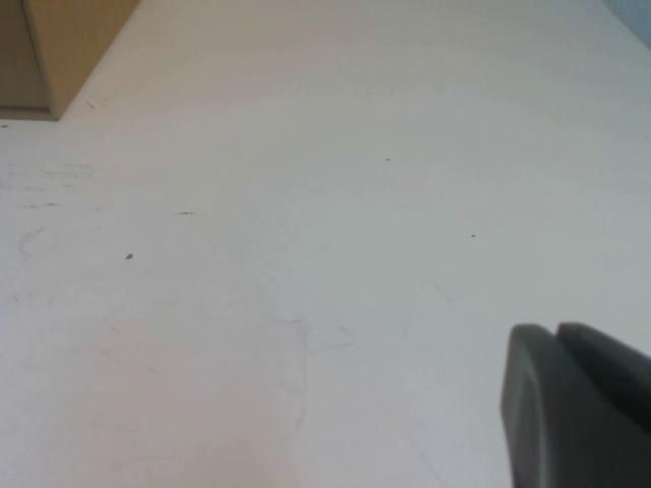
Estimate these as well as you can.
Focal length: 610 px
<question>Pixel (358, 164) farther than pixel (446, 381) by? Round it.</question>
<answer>13cm</answer>
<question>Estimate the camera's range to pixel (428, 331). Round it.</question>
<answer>30cm</answer>
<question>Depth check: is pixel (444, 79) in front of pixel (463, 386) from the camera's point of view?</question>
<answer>no</answer>
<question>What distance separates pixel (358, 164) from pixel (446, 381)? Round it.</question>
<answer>18cm</answer>
